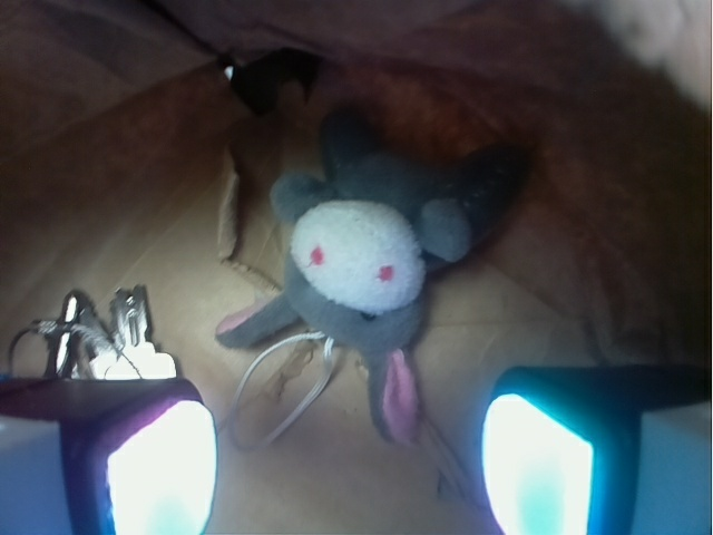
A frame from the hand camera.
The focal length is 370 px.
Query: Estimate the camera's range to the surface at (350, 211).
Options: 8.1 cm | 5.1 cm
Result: 8.1 cm
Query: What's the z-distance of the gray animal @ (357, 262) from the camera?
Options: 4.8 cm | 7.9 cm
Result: 7.9 cm
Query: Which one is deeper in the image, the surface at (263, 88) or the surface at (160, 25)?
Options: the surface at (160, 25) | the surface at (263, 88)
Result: the surface at (263, 88)
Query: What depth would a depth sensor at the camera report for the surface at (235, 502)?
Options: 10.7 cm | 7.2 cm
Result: 10.7 cm
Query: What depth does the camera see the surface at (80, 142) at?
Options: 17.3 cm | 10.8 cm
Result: 10.8 cm
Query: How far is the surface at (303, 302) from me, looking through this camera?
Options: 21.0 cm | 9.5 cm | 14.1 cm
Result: 9.5 cm
